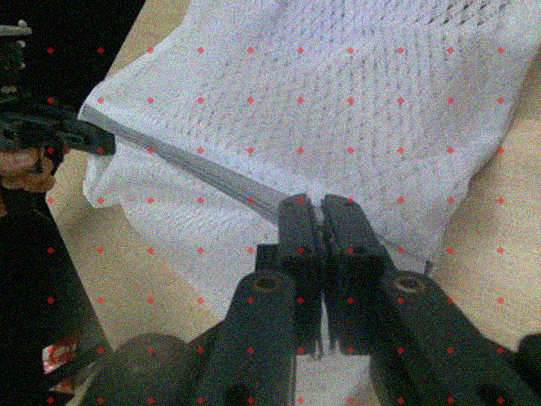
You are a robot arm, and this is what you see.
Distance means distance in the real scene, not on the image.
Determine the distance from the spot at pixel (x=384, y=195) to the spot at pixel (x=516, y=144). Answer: About 5 centimeters apart.
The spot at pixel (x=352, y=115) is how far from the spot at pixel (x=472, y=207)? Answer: roughly 7 centimeters
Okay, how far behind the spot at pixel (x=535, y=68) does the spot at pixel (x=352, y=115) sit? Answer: Roughly 4 centimeters.
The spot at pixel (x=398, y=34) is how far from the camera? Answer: The spot at pixel (x=398, y=34) sits about 17 centimeters away.
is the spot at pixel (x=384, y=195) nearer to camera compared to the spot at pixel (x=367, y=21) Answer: Yes.
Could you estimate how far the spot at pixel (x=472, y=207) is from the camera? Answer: That's 13 centimeters.
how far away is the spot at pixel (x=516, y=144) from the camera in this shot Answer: Maybe 13 centimeters.
